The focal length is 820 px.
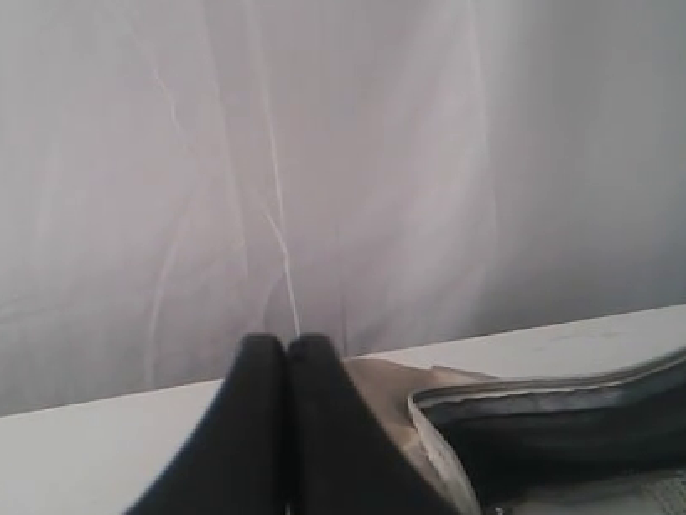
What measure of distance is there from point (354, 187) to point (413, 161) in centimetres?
6.3

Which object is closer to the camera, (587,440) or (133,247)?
(587,440)

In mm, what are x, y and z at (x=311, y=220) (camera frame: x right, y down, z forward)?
(-31, -36, 816)

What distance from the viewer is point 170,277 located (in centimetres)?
80.3

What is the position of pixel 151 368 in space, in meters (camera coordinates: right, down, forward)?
(-0.192, 0.111, 0.830)

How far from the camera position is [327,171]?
31.61 inches

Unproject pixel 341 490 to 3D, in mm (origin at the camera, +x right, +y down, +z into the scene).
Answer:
(0, 21, 80)

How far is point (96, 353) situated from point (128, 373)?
38mm

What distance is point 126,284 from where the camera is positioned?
0.796 meters

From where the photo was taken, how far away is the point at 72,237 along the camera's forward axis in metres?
0.770

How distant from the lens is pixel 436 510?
0.078 m

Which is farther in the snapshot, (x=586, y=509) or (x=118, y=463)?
(x=118, y=463)

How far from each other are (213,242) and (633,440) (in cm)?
45.8

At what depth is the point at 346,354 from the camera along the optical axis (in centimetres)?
87.1

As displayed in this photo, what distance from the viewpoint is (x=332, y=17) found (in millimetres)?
754

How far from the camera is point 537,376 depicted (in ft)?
2.482

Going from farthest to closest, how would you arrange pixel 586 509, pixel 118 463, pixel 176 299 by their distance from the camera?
1. pixel 176 299
2. pixel 118 463
3. pixel 586 509

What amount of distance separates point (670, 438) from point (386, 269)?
428 mm

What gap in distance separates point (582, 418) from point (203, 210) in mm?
443

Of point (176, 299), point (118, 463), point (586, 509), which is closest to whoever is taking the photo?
point (586, 509)

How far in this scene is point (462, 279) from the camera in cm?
87.2

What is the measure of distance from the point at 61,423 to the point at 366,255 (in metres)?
0.329

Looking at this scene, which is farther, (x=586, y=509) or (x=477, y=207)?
(x=477, y=207)
